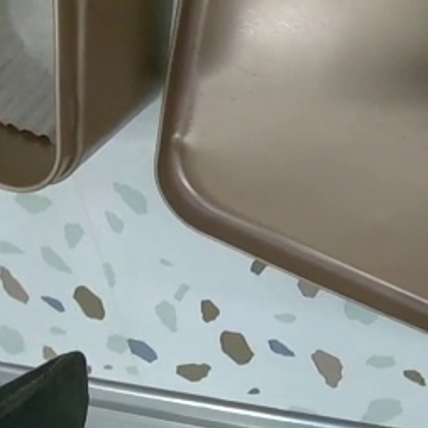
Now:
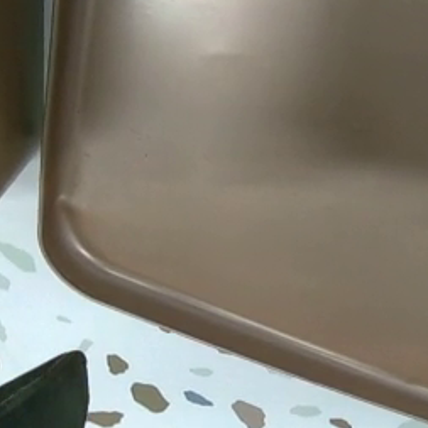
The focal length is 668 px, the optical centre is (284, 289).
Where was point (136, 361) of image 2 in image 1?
[226, 307]
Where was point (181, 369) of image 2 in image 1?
[267, 316]
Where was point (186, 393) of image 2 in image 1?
[271, 342]
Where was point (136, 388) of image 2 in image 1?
[225, 337]
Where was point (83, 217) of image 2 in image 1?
[192, 155]
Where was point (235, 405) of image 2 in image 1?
[315, 355]
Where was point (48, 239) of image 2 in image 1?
[162, 174]
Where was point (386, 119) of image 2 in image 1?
out of view
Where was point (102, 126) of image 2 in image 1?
[216, 66]
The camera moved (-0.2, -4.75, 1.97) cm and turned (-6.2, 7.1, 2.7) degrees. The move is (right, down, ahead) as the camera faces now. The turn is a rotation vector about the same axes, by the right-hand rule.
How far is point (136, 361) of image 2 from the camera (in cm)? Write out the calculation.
Same point in image 1: (226, 307)
Lens distortion: small
Without the rotation = (226, 307) rotated by (6.2, -7.1, -2.7) degrees = (140, 239)
Disparity in y = 239 - 361 = -122 px
Pixels from centre = 239 - 289 = -50 px
Depth = (focal length * move down - pixels from centre * move ahead) / disparity = (668 * (-4.75) - (-50) * 1.97) / (-122) = (-3173 - (-98.5)) / (-122) = -3074.5 / (-122) = 25.2 cm
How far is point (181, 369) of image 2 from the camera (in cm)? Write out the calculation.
Same point in image 1: (267, 316)
Lens distortion: small
Without the rotation = (267, 316) rotated by (6.2, -7.1, -2.7) degrees = (183, 246)
Disparity in y = 246 - 369 = -123 px
Pixels from centre = 246 - 289 = -43 px
Depth = (focal length * move down - pixels from centre * move ahead) / disparity = (668 * (-4.75) - (-43) * 1.97) / (-123) = (-3173 - (-84.71)) / (-123) = -3088.29 / (-123) = 25.1 cm
